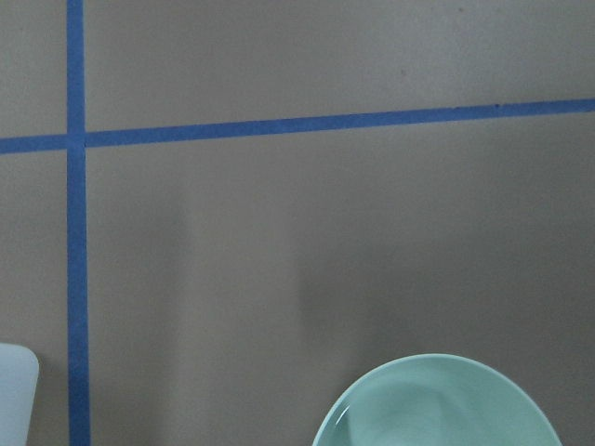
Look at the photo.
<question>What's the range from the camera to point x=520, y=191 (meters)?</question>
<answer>0.268 m</answer>
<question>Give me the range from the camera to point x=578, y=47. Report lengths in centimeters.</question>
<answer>30.1 cm</answer>
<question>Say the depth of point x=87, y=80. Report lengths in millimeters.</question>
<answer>256 mm</answer>
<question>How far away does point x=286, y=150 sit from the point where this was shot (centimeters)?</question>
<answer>25.8 cm</answer>
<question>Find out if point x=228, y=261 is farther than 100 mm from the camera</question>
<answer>Yes</answer>
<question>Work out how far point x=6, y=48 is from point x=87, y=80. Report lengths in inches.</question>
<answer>2.1 in</answer>
